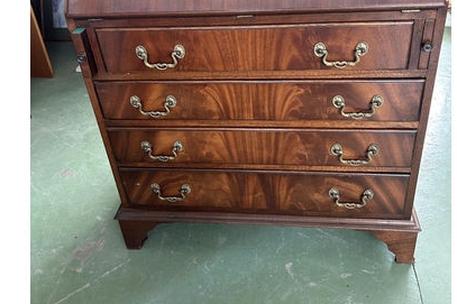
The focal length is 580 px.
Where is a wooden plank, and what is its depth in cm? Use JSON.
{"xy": [38, 52], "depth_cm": 240.5}
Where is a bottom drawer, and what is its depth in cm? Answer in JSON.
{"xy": [266, 193], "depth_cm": 144.9}
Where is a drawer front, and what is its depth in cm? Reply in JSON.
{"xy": [264, 100], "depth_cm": 130.1}
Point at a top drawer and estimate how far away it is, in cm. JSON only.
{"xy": [256, 48], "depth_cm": 123.7}
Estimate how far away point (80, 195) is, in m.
1.782
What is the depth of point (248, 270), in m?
1.504
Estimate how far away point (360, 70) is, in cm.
123.3
